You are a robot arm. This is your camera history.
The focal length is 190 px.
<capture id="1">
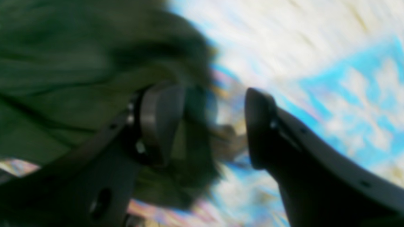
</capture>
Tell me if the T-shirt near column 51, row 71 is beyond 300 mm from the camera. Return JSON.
{"answer": false}
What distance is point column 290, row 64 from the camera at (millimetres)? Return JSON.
{"answer_mm": 128}
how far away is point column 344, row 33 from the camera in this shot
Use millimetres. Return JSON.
{"answer_mm": 117}
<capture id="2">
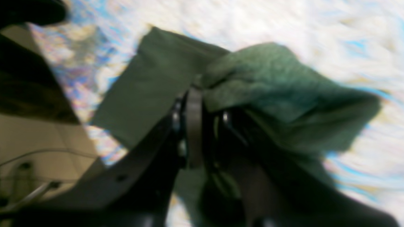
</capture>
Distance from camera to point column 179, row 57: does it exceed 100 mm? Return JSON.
{"answer": true}
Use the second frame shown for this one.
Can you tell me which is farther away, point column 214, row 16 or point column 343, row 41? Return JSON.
{"answer": "point column 214, row 16"}
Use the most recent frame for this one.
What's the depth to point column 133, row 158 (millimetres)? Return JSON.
{"answer_mm": 67}
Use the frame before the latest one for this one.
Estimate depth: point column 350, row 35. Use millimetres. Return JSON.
{"answer_mm": 116}
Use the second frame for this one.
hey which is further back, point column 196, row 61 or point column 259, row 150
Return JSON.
{"answer": "point column 196, row 61"}
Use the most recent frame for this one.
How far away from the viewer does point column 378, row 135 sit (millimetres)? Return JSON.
{"answer_mm": 179}
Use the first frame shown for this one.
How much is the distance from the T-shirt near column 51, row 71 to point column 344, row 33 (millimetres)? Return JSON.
{"answer_mm": 203}
